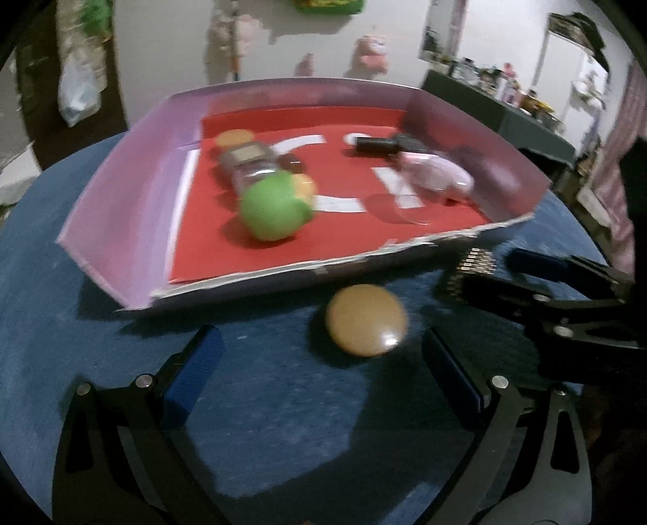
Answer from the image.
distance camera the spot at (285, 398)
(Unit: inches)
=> roughly 3.9 in
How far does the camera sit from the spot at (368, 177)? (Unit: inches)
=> roughly 8.5 in
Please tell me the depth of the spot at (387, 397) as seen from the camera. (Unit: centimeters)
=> roughly 10.3 cm
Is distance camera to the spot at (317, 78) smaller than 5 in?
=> no
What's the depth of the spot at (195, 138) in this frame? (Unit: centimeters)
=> roughly 23.8 cm
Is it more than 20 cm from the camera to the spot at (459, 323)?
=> no
